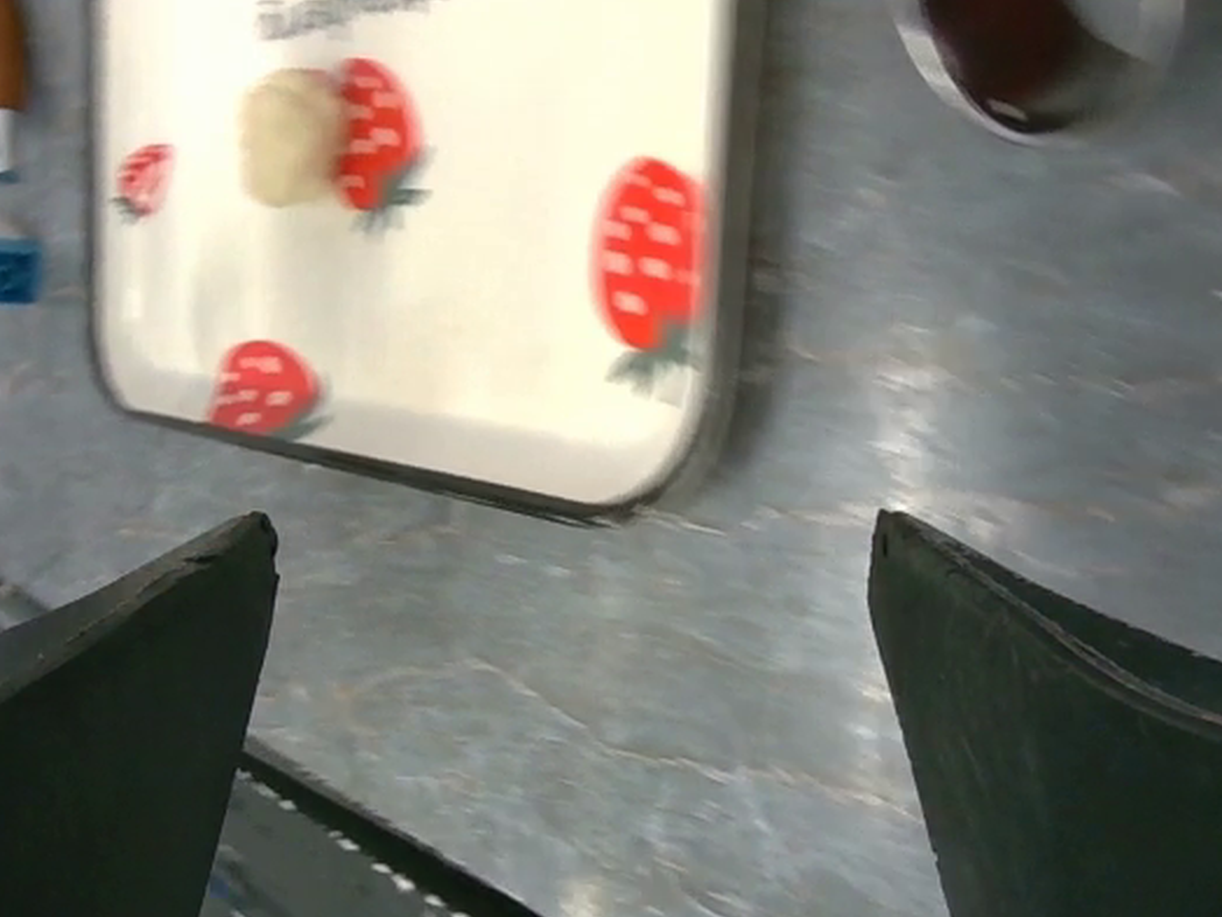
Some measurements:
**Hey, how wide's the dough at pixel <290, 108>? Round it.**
3cm.

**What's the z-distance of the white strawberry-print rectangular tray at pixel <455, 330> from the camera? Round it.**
33cm.

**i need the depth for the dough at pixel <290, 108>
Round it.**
34cm.

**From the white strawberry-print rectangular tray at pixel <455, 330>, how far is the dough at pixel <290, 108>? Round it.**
10cm.

